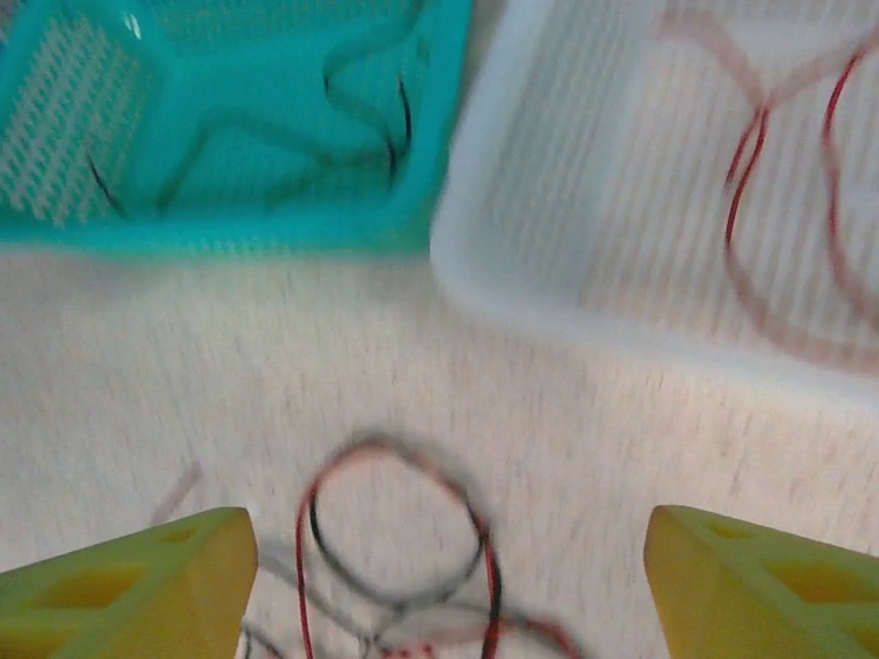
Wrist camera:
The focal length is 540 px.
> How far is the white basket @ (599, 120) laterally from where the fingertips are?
Right: 0.088 metres
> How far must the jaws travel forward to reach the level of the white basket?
0.263 metres
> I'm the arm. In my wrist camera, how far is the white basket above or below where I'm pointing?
Up: 0.047 metres
